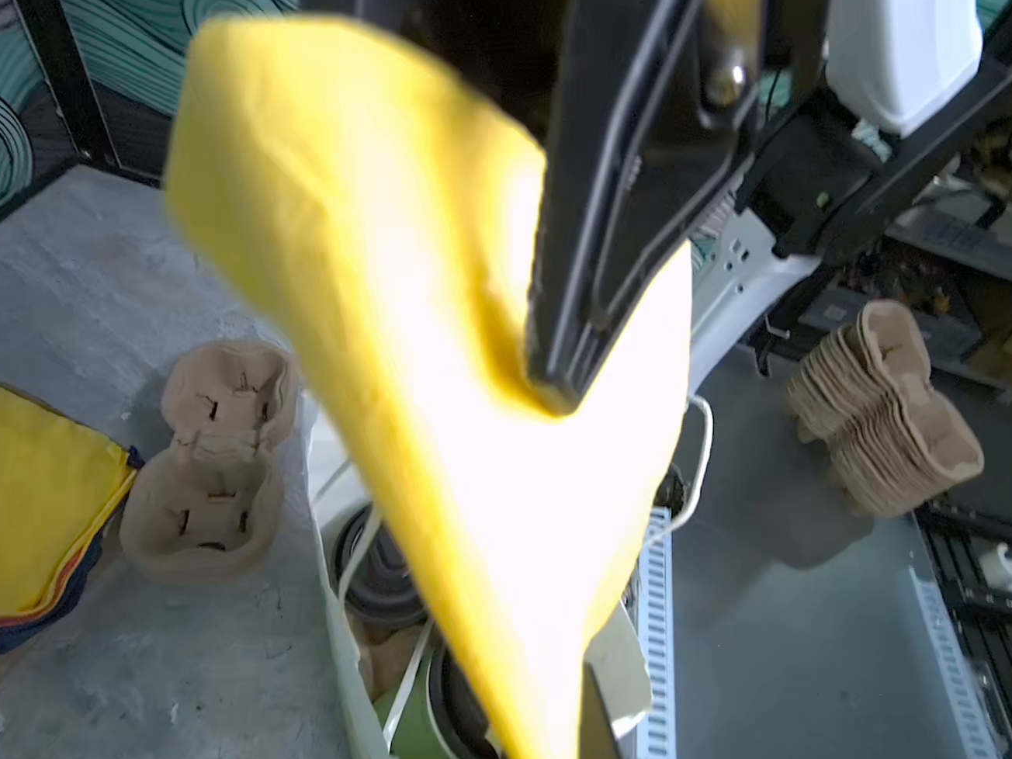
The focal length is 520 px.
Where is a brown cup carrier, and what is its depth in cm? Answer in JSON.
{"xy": [202, 511], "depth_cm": 46.3}
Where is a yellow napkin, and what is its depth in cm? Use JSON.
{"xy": [353, 184], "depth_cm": 6.3}
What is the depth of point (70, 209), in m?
0.66
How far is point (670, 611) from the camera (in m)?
0.55
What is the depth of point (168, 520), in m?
0.43
